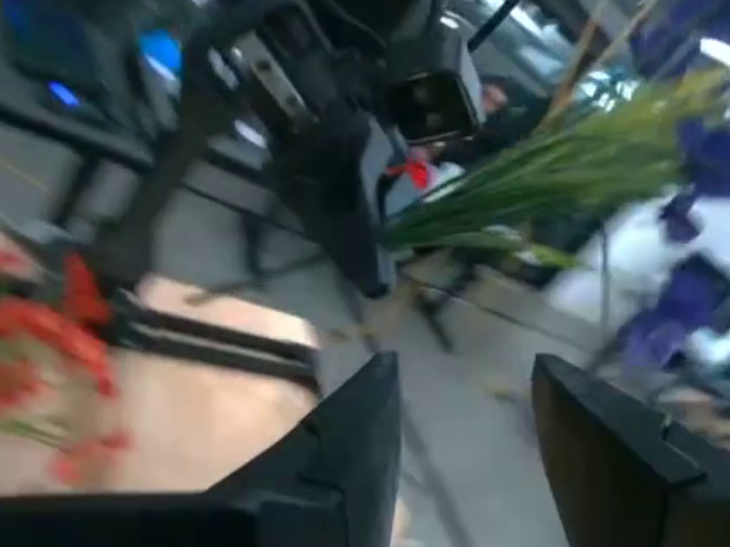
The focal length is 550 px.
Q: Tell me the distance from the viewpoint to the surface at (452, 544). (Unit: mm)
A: roughly 2176 millimetres
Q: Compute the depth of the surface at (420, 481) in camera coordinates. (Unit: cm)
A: roughly 237.9 centimetres
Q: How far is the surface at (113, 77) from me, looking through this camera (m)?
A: roughly 1.311 metres
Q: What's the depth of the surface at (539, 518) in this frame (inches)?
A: roughly 105.3 inches
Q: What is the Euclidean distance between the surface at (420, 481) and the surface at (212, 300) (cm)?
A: roughly 170.0 centimetres
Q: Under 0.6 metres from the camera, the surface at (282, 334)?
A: no
